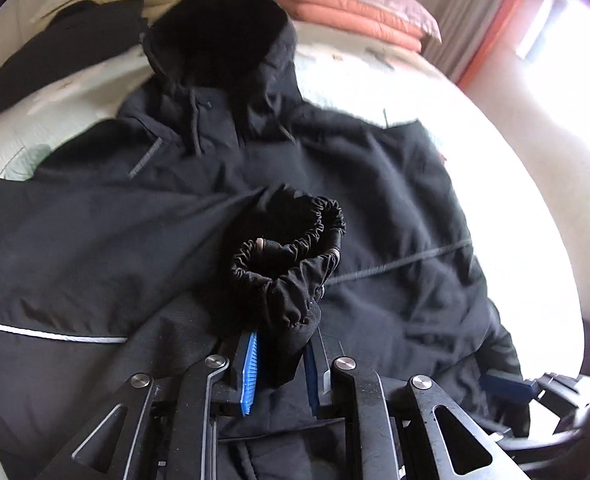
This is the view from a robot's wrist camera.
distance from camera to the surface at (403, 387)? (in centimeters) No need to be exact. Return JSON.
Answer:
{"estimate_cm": 7}
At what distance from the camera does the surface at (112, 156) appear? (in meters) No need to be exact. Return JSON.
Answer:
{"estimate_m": 0.18}
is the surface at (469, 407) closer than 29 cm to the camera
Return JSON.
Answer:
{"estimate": true}
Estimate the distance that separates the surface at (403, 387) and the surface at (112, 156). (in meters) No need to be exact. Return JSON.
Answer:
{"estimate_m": 0.27}
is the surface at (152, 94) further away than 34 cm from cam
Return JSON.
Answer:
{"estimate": false}
